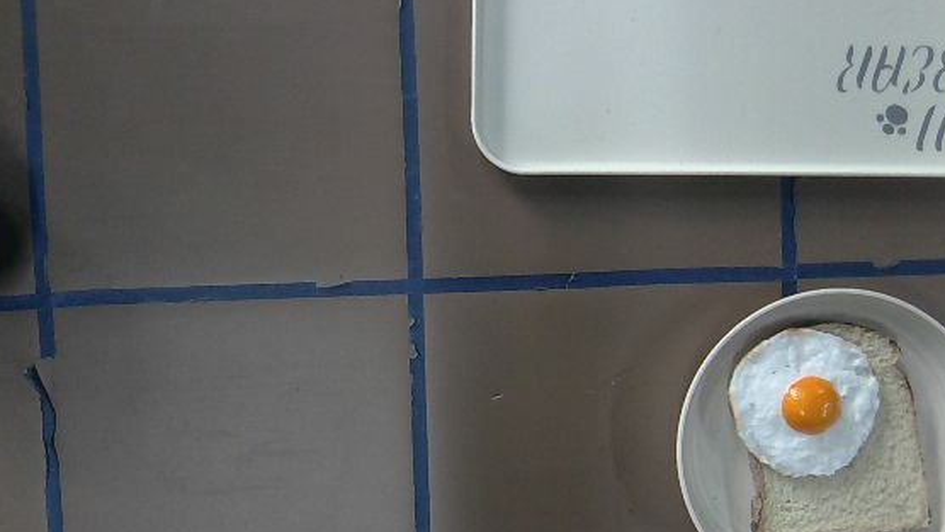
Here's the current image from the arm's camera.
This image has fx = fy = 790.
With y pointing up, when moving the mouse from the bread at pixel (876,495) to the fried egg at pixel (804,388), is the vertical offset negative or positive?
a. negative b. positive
b
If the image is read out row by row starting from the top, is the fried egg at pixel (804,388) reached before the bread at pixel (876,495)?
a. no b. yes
b
